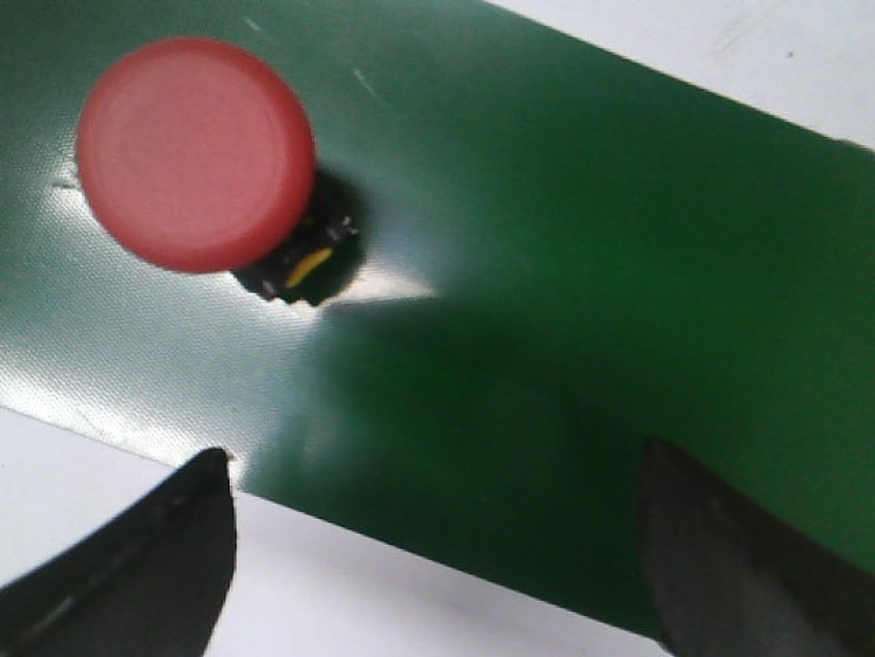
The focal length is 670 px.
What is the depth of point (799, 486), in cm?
18.8
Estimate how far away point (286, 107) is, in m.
0.100
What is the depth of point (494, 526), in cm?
18.3
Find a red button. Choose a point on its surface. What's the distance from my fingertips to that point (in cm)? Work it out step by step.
Where the fingertips would meet: pixel (450, 497), depth ≈ 11.7 cm
Red button: pixel (196, 156), depth ≈ 9.8 cm
Forward = object depth − fingertip depth = 9.8 − 11.7 = -1.9 cm
Right of the fingertips ≈ -3.7 cm
Down from the fingertips ≈ -5.5 cm
Distance = √(forward² + right² + down²) = √((-1.9)² + (-3.7)² + (-5.5)²) = 6.9 cm
